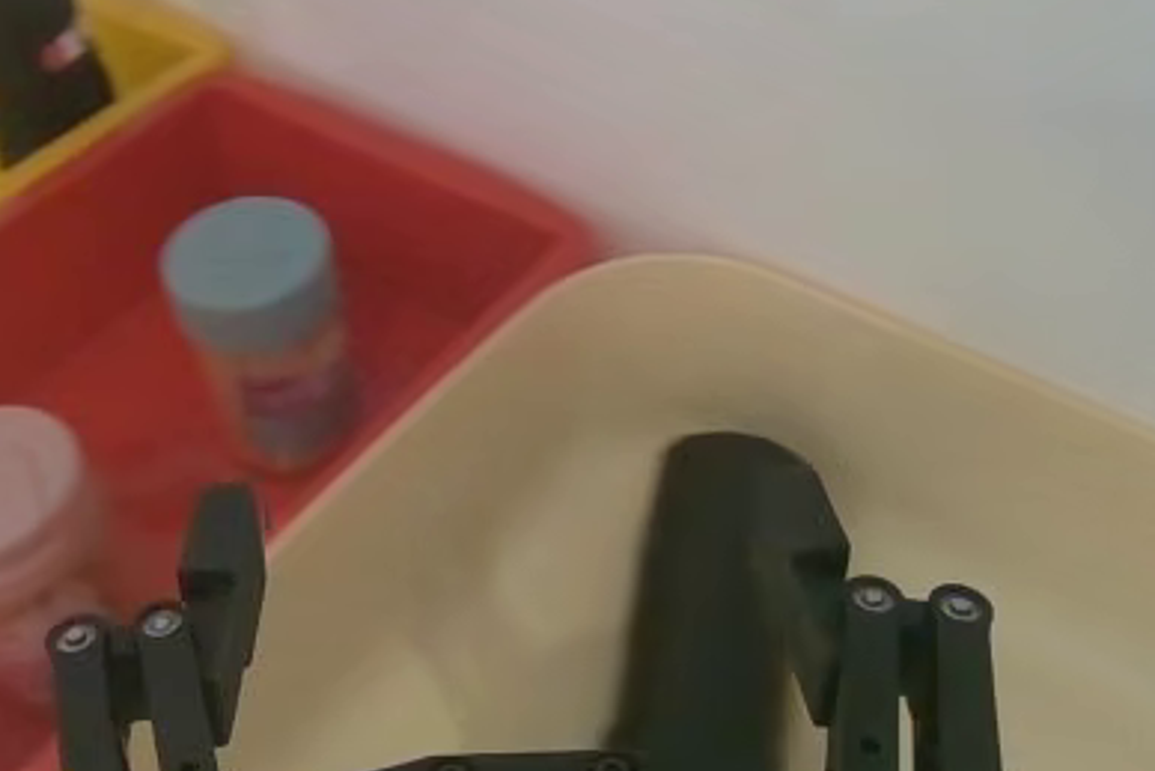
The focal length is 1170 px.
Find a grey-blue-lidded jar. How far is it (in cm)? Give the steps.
Position in the image: (248, 269)
Edges: (203, 354), (338, 309)
Size in the image = √((338 - 203)² + (354 - 309)²) = 142 px
Real size ≈ 4.2 cm
Distance = focal length · real size / size in the image = 1170 · 4.2 / 142 = 34.6 cm
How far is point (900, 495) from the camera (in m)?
0.340
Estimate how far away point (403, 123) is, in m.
0.425
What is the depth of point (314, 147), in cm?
41.5
